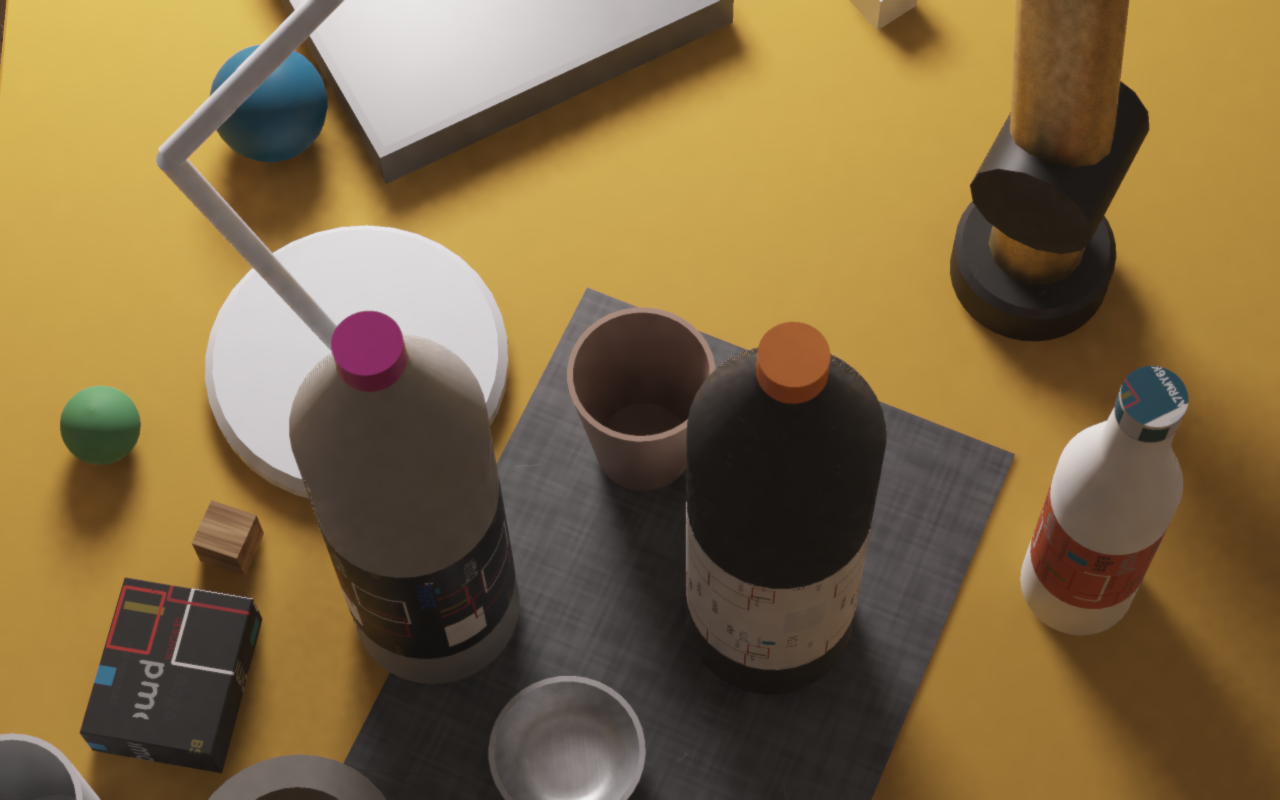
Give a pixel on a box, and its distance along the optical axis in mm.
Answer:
[172, 675], 1232 mm

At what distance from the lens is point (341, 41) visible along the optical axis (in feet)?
4.686

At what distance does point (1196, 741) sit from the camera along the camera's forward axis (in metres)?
1.242

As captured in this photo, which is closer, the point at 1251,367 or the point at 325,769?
the point at 325,769

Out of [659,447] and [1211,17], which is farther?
[1211,17]

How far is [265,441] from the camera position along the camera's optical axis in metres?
1.302

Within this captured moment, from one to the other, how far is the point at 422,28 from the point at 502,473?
0.292 m

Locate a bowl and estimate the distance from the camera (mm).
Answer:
(567, 743), 1241 mm

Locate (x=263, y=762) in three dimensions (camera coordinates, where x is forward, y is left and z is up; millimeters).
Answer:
(1218, 190, -183)

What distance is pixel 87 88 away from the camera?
4.661ft

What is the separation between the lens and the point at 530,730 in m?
1.242

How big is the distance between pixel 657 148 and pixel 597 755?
366 millimetres

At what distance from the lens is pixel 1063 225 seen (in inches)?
48.22

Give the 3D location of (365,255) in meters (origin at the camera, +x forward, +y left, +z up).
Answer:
(1.350, 0.153, 0.081)

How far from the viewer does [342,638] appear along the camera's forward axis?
50.12 inches

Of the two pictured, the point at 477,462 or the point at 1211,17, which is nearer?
the point at 477,462

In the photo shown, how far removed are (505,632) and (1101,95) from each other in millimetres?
406

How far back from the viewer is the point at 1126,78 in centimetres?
141.2

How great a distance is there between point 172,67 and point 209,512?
0.985 ft
